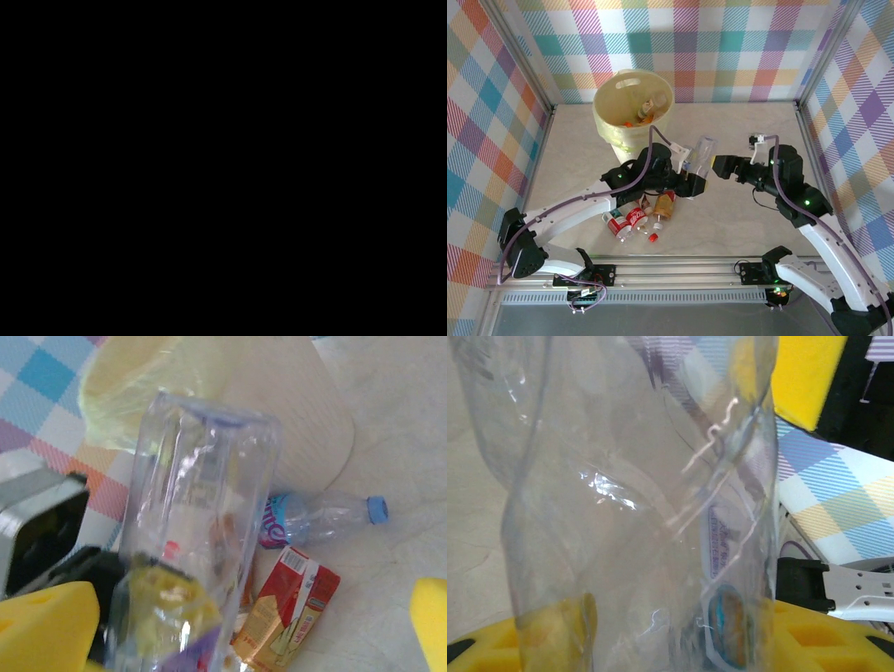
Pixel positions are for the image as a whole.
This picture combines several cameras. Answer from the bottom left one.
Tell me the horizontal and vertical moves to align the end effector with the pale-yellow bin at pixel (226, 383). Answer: I'd say 0.022 m to the left and 0.015 m up.
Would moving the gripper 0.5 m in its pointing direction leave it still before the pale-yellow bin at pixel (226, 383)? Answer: No
